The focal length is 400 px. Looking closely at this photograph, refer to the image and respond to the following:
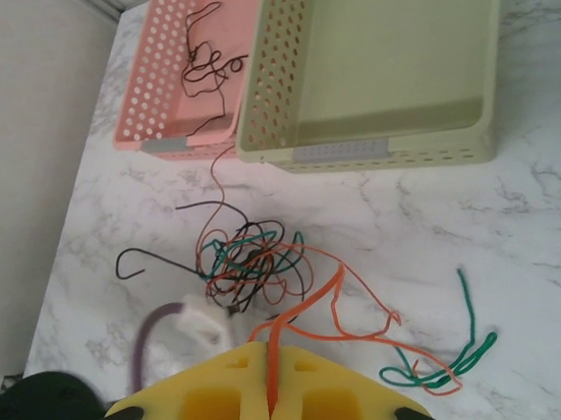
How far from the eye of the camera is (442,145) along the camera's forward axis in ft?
0.87

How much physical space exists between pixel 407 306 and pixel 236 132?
0.717ft

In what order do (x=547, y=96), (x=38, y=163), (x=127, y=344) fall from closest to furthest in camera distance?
(x=547, y=96), (x=127, y=344), (x=38, y=163)

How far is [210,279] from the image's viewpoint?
0.42m

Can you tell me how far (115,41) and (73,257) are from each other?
41.5 cm

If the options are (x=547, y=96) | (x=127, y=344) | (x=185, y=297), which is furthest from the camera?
(x=127, y=344)

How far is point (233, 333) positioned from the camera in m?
0.41

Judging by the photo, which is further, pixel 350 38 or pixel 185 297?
pixel 185 297

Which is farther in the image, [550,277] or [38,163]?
[38,163]

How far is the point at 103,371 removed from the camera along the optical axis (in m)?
0.53

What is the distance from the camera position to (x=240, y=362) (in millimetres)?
81

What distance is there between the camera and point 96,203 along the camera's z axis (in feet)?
2.12

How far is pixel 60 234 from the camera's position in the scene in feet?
2.46

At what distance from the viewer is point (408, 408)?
0.210ft

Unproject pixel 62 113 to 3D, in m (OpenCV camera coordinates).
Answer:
(-0.414, -0.184, 0.748)

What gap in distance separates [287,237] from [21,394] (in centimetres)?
27.0

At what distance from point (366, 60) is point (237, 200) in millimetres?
204

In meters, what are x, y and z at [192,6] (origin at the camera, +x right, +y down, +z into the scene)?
(-0.128, -0.298, 0.582)

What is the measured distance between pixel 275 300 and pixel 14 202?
54.8 centimetres

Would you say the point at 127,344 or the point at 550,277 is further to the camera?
the point at 127,344

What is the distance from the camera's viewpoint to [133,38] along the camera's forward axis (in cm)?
71.1

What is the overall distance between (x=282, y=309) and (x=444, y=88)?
0.825ft

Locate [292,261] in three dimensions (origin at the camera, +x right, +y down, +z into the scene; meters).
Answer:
(0.012, 0.052, 0.403)
